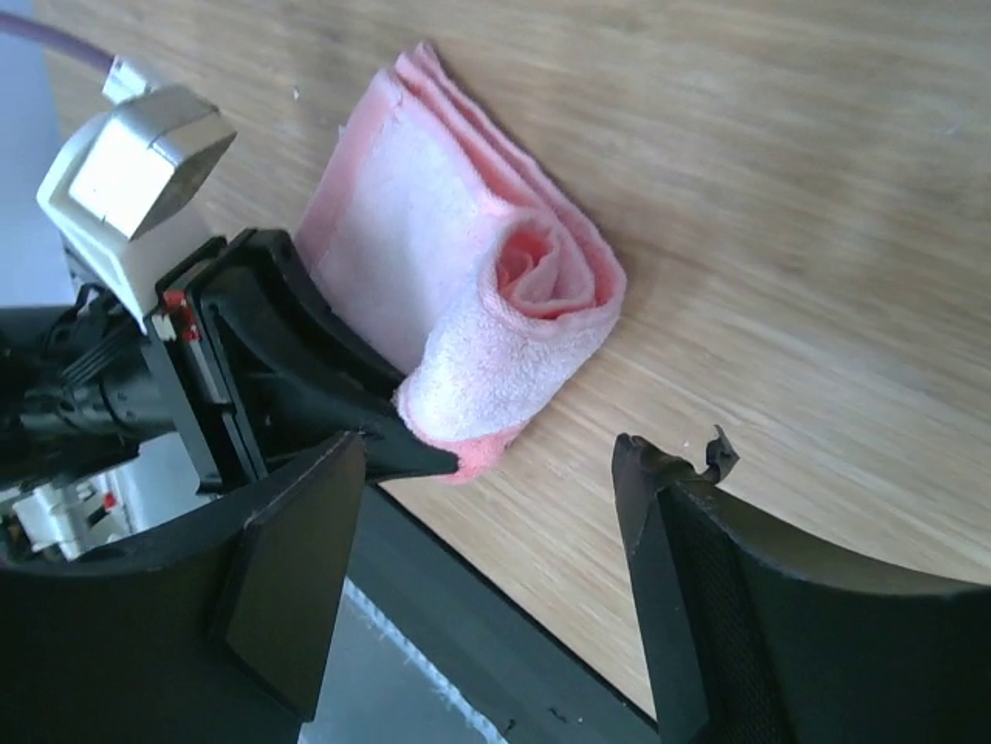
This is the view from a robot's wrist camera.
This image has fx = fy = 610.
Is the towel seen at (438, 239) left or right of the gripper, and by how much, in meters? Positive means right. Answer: -0.022
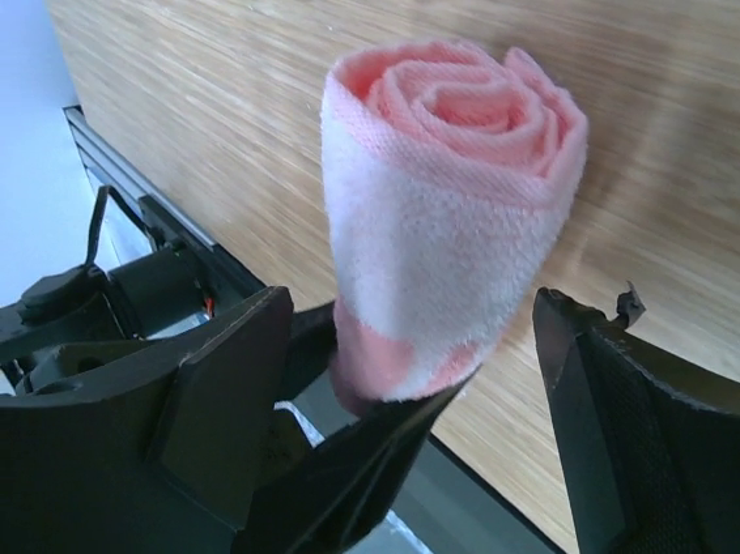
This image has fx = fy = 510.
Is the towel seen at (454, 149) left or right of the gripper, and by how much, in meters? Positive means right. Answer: 0.010
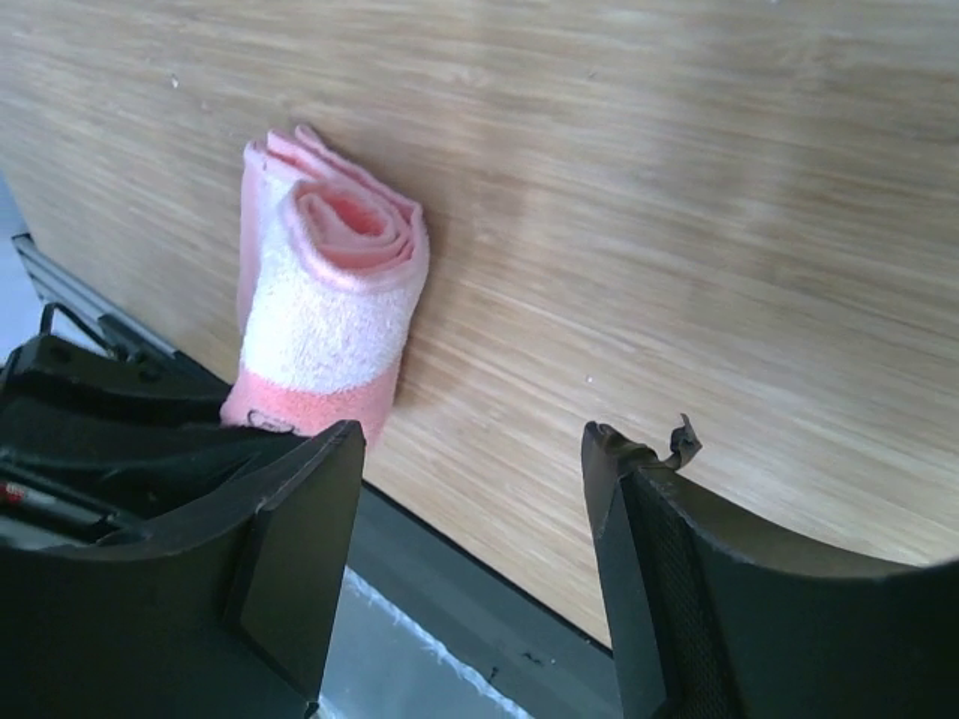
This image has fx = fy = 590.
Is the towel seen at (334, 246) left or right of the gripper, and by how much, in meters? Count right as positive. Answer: -0.048
